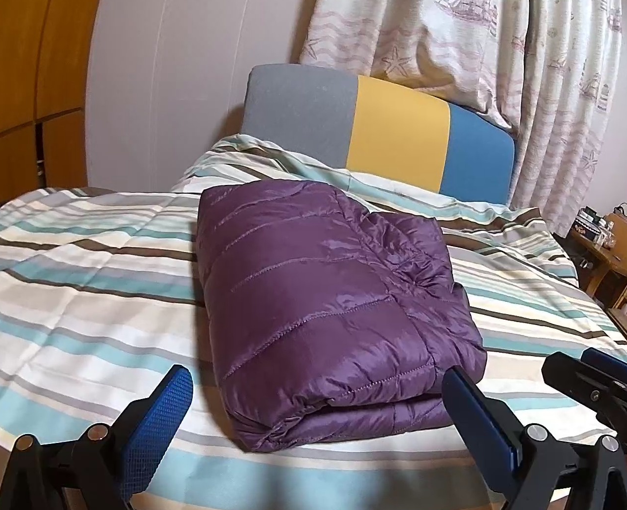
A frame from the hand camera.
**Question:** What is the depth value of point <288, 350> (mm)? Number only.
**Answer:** 179

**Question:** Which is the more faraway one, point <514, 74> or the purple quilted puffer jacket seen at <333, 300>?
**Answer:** point <514, 74>

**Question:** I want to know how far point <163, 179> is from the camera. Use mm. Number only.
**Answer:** 1392

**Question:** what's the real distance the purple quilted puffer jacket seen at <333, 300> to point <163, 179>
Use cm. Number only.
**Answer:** 147.6

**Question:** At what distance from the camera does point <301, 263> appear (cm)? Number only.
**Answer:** 24.4

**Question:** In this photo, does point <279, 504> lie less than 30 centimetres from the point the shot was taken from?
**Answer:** yep

